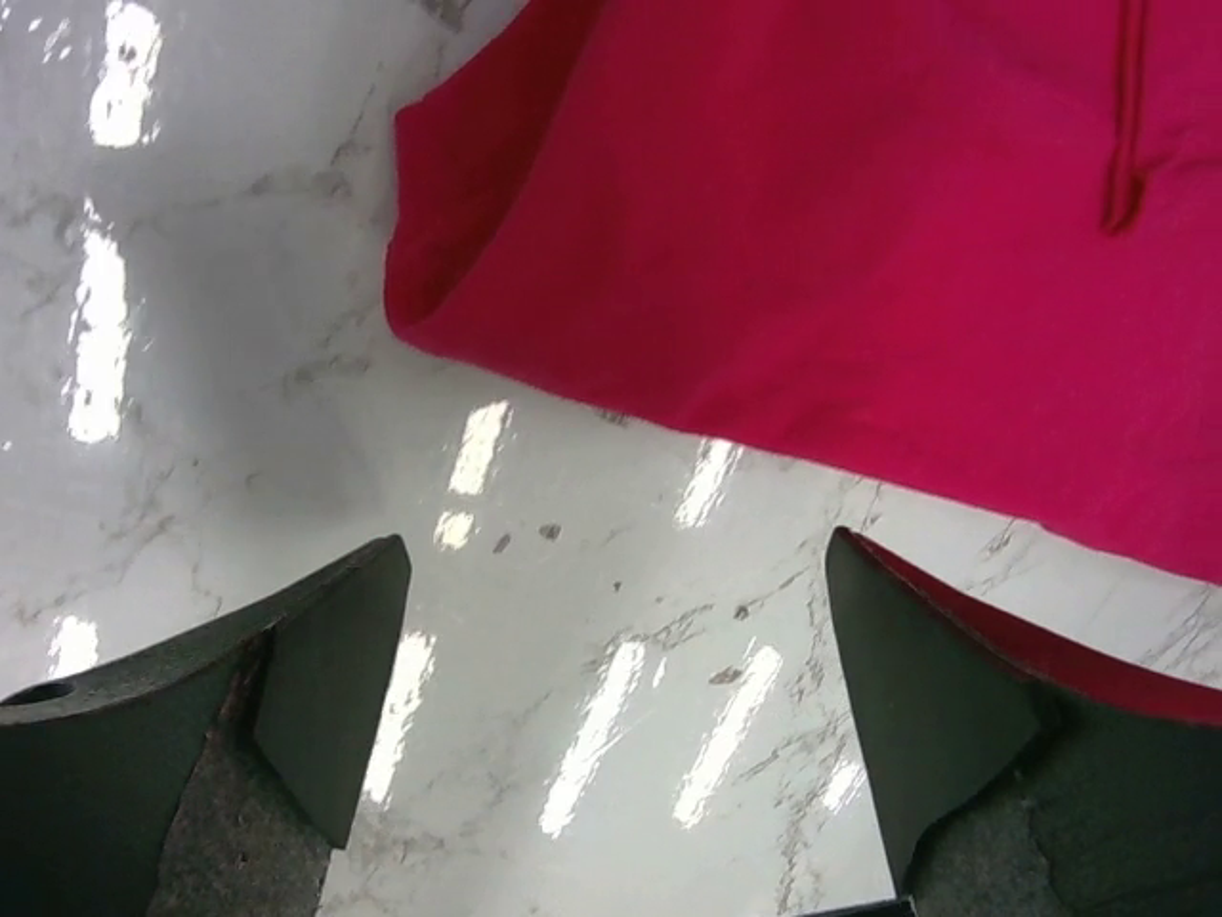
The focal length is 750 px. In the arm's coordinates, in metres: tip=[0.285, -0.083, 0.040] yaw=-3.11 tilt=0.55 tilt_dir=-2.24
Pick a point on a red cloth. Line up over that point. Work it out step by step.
Red cloth: pixel (898, 239)
Spot straight below the gripper: (565, 485)
Gap right in the image ≈ 0.081 m
Gap up in the image ≈ 0.051 m
Image right, in the arm's axes = (cos(yaw), sin(yaw)) = (cos(-3.11), sin(-3.11)) = (-1.000, -0.032)
Image up, in the arm's axes = (-sin(yaw), cos(yaw)) = (0.032, -1.000)
Move = gap right × image right + gap up × image up = 0.081 × (-1.000, -0.032) + 0.051 × (0.032, -1.000) = (-0.079, -0.054) m
New position = tip + move = (0.285, -0.083) + (-0.079, -0.054) = (0.206, -0.137) m
Distance to move = √((-0.079)² + (-0.054)²) = 0.096 m
Lined up to begin with (within 0.02 m)? 0.096 ≥ 0.02, so no
